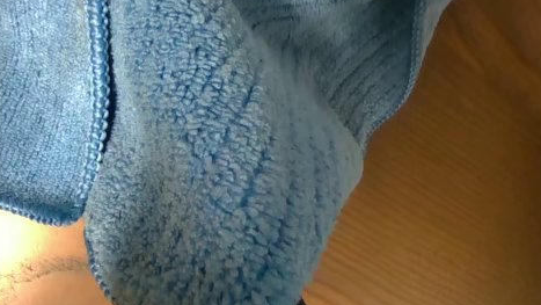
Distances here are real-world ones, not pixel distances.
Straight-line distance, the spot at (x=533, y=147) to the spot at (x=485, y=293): 10.2 centimetres.
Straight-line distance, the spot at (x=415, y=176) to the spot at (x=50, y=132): 18.8 centimetres.
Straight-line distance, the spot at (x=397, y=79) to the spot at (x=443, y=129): 5.7 centimetres.
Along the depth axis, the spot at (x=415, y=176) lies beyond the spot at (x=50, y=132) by 10.6 centimetres.
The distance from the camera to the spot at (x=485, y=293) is 25.6 centimetres.
